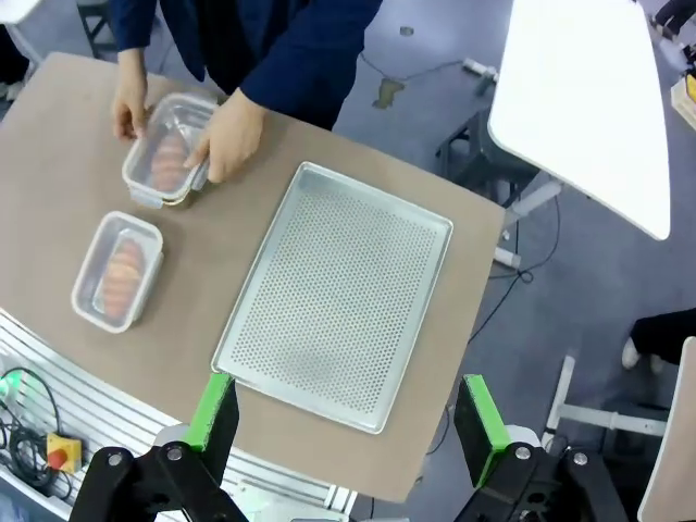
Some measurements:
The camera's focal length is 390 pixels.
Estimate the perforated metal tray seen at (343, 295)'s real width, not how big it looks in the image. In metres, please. 0.309 metres
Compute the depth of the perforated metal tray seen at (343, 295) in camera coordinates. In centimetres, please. 67.4 centimetres
